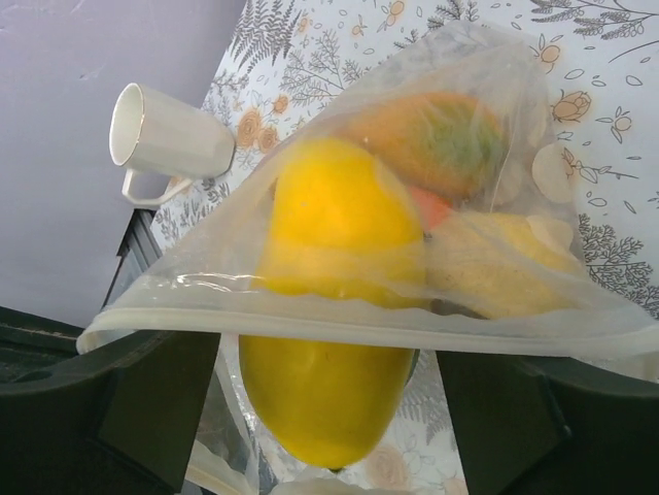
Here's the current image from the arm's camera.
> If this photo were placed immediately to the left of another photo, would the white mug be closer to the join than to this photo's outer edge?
No
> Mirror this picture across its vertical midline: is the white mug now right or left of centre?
Right
